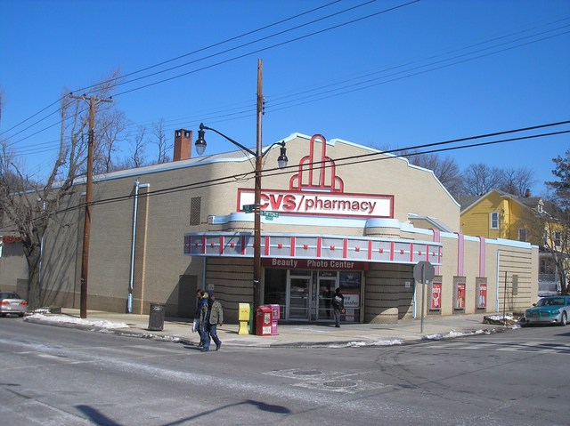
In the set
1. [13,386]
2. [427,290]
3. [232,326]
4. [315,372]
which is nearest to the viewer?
[13,386]

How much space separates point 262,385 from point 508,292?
2990 cm

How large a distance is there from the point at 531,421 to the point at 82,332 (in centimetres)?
1814

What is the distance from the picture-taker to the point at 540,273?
63.4 m

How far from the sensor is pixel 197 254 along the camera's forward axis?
997 inches

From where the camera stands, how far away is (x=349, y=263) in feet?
85.6

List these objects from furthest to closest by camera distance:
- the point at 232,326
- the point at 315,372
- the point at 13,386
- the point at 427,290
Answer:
the point at 427,290
the point at 232,326
the point at 315,372
the point at 13,386

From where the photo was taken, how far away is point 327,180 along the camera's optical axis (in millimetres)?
28562

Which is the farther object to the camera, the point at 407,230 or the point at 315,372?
the point at 407,230

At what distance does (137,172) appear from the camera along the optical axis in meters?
32.5

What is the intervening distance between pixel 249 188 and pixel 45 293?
64.2 feet

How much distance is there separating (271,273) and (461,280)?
40.2ft

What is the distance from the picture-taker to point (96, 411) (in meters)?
8.48

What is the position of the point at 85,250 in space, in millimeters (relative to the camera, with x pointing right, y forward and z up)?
(-9202, 26953, -1722)

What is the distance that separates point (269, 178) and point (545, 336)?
13.5 meters

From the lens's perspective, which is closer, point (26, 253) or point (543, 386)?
point (543, 386)

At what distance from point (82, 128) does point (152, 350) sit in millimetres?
19128

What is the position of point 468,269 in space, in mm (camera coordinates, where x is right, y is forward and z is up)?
(10421, 33344, -3245)

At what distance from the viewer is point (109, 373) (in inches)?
471

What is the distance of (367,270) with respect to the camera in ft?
87.8

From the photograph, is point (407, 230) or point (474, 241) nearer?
point (407, 230)

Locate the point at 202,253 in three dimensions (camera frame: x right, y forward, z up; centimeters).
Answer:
(-353, 2506, -175)

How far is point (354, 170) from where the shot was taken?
1169 inches
